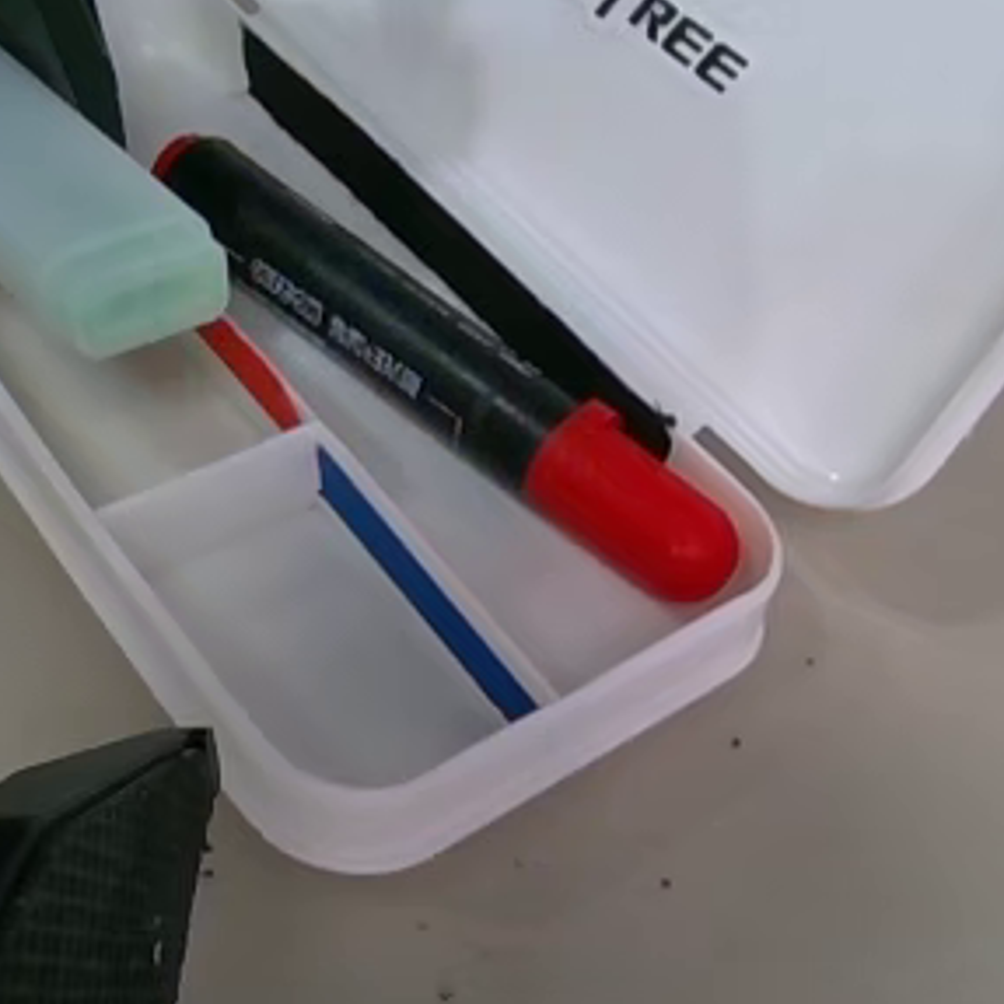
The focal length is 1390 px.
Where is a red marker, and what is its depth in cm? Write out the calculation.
Pixel: (495, 407)
Opposite edges: (414, 410), (477, 326)
Apparent span = sqrt((477 - 414)^2 + (410 - 326)^2) = 105 px
Real span: about 1.6 cm
Depth = focal length * real span / apparent span = 1390 * 1.6 / 105 = 21.2 cm
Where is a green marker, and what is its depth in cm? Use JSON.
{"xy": [43, 197], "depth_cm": 20.3}
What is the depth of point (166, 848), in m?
0.092
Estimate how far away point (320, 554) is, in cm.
21.5
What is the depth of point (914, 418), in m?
0.192
